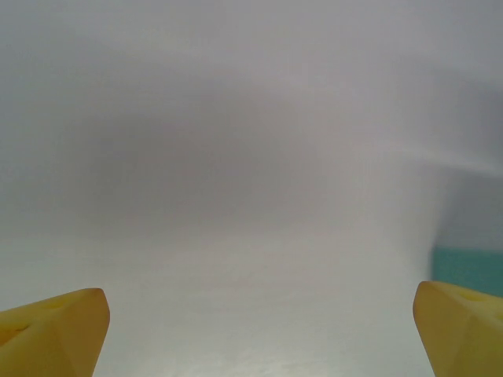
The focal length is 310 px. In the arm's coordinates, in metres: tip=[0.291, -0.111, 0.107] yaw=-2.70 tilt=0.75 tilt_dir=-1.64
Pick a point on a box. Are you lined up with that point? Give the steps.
Box: at (471, 269)
Spot straight below the gripper: (188, 274)
Offset right in the picture ≈ 0.240 m
Offset up in the picture ≈ -0.004 m
Picture right, in the arm's axes = (cos(yaw), sin(yaw)) = (cos(-2.70), sin(-2.70)) = (-0.904, -0.427)
Picture up, in the arm's axes = (-sin(yaw), cos(yaw)) = (0.427, -0.904)
Move = offset right × picture right + offset up × picture up = 0.240 × (-0.904, -0.427) + (-0.004) × (0.427, -0.904) = (-0.219, -0.099) m
Goal = tip + move = (0.291, -0.111) + (-0.219, -0.099) = (0.072, -0.210) m
Distance to move = √((-0.219)² + (-0.099)²) = 0.240 m
Lined up (within 0.02 m)? 0.240 ≥ 0.02, so no
